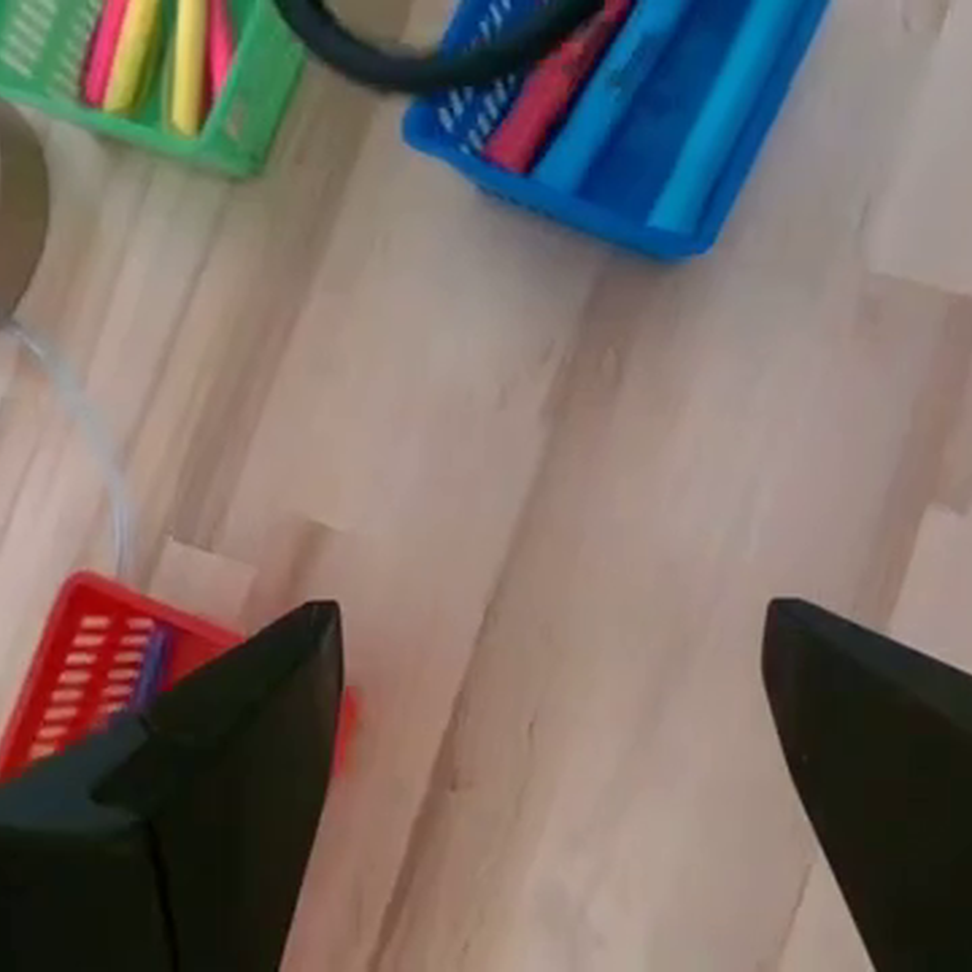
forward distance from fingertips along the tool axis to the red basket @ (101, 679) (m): 0.19
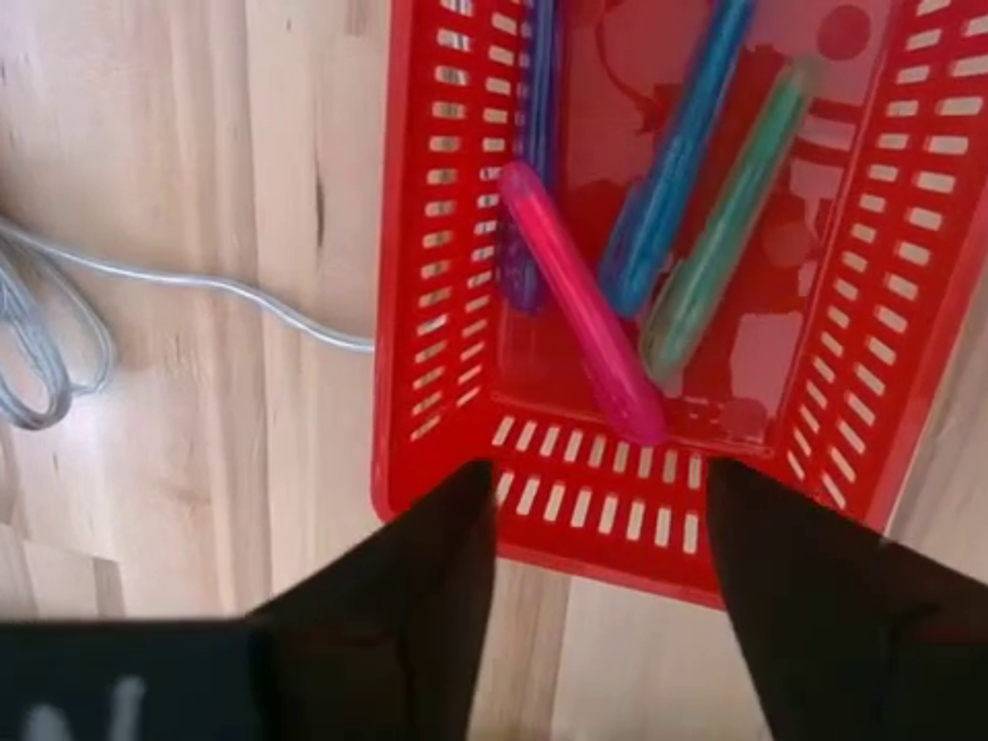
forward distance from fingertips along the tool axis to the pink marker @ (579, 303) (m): 0.08
